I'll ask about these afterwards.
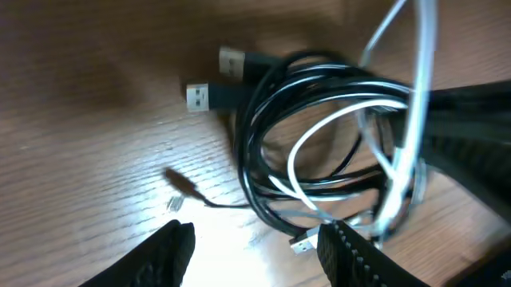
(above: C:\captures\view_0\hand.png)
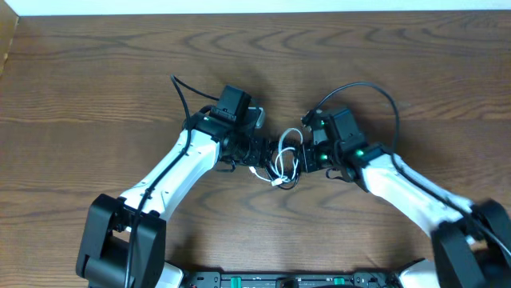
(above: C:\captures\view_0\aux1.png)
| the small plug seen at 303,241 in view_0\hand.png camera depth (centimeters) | 16 |
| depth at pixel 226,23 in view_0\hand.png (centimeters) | 14 |
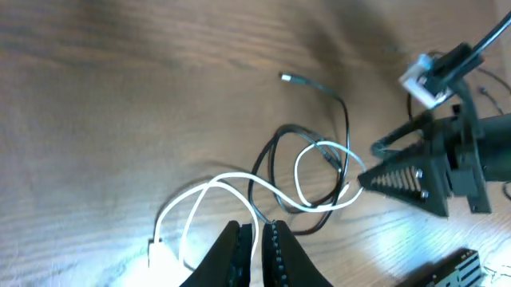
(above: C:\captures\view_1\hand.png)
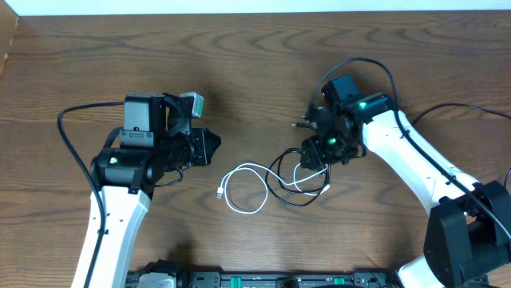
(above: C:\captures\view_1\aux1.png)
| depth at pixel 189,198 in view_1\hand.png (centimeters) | 29 |
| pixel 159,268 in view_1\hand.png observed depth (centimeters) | 27 |
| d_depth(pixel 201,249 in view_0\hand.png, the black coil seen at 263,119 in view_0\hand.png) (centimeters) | 4 |
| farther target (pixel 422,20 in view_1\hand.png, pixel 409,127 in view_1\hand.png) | pixel 422,20 in view_1\hand.png |
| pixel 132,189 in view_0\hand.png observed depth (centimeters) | 15 |
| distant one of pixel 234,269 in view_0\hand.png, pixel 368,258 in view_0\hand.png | pixel 234,269 in view_0\hand.png |
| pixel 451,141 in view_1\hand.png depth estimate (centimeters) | 21 |
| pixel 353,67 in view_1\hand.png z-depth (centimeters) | 43 |
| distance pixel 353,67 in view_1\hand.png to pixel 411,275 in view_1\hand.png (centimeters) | 38 |
